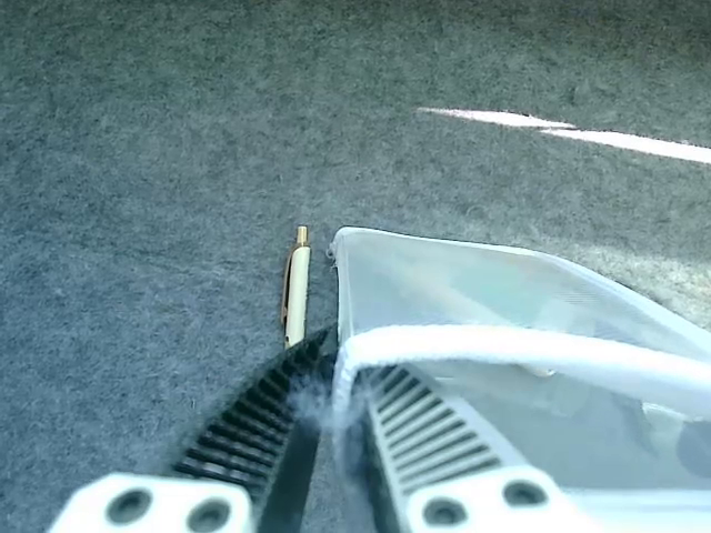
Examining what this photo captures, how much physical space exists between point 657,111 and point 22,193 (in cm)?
39.3

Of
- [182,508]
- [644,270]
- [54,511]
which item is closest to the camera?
[182,508]

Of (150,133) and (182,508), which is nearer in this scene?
(182,508)

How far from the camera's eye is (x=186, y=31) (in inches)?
12.74

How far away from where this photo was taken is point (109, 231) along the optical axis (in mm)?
293

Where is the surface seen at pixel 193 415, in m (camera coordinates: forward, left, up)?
(0.271, 0.087, -0.081)

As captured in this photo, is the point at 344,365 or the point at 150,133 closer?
the point at 344,365

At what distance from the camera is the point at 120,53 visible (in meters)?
0.319

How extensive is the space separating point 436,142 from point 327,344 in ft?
0.699

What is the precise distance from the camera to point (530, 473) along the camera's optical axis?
3.09 inches

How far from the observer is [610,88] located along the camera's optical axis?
32.4 cm

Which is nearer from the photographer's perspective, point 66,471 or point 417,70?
point 66,471

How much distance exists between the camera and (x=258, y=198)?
30.0 cm

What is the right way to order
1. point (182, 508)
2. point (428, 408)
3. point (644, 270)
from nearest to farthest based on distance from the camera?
1. point (182, 508)
2. point (428, 408)
3. point (644, 270)

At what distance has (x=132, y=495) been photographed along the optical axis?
7.5 centimetres

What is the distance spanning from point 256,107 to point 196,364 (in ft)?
0.524

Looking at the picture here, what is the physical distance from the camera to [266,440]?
94mm

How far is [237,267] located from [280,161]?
70mm

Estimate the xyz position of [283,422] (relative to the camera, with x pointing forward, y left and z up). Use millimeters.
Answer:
(100, 14, -31)

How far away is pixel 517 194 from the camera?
0.305 m

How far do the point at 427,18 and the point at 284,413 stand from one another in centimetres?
30.6

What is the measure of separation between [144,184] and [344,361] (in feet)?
0.769

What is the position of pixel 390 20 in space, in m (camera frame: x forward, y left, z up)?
(0.330, -0.023, 0.160)
